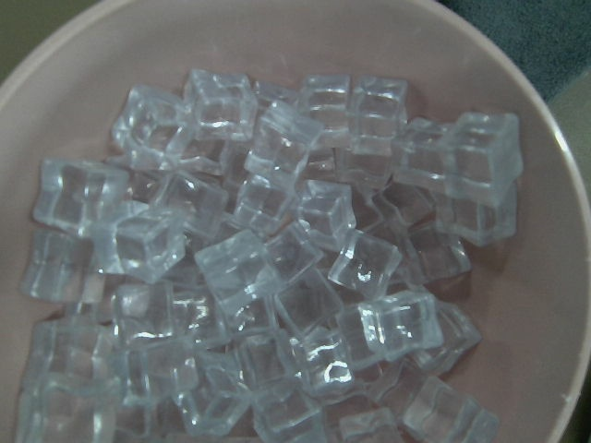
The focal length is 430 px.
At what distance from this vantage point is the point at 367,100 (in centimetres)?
17.8

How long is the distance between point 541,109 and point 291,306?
123 mm

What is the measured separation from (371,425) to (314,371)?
34 mm

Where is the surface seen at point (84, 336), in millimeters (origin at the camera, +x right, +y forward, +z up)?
(-76, 153, -42)

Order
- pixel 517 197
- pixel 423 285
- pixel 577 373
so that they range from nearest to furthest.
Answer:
pixel 577 373, pixel 517 197, pixel 423 285

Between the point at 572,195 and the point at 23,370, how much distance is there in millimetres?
200

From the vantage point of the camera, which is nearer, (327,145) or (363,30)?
(363,30)

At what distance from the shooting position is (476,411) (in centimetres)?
17.2

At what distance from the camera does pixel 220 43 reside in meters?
0.158

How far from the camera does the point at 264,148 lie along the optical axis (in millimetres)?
181

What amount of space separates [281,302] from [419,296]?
0.061 meters

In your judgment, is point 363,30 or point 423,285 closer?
point 363,30

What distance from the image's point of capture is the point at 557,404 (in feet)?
0.488

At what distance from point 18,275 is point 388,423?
154 millimetres

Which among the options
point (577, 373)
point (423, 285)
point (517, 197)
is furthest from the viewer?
point (423, 285)

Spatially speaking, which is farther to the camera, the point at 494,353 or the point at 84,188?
the point at 494,353

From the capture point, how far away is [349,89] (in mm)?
180

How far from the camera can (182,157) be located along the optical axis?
17.3cm

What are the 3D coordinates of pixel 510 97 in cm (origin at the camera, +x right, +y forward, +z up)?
(7.7, 15.4, 4.4)

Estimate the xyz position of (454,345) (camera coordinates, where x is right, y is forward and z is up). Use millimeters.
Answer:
(70, 190, -56)

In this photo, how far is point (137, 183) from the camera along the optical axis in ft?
0.558

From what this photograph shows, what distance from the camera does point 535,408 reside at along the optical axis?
156 millimetres

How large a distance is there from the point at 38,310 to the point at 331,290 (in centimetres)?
11.4
